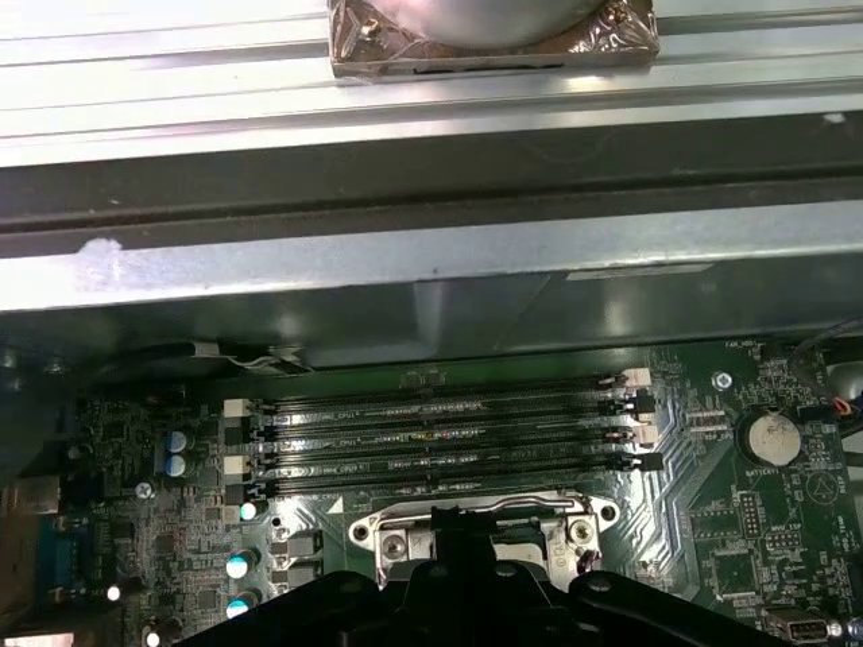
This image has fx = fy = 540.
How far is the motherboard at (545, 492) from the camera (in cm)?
20.6
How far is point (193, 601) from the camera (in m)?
0.20
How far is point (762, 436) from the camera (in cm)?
20.5
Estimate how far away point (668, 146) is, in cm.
6.8
